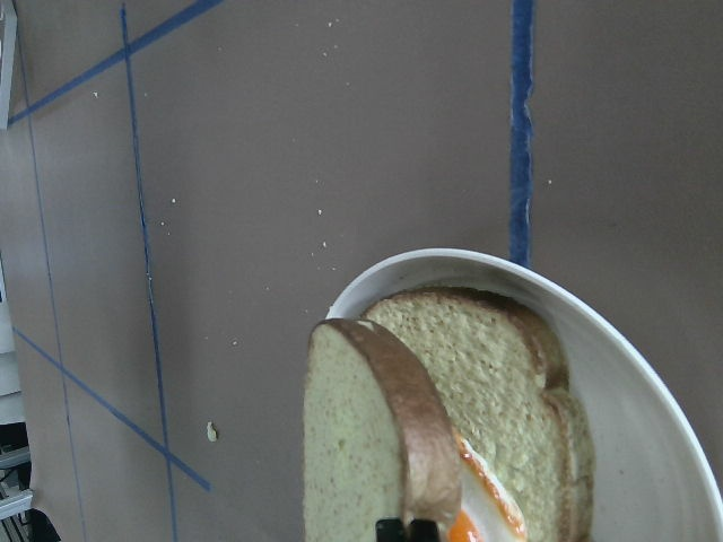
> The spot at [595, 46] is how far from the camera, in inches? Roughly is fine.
7 in.
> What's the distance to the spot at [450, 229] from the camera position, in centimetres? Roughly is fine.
24 cm.
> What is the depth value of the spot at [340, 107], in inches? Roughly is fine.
11 in.
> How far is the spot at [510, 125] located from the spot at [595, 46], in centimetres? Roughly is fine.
4 cm.
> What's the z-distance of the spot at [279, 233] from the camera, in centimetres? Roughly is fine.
34 cm.
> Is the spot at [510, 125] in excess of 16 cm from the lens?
Yep.
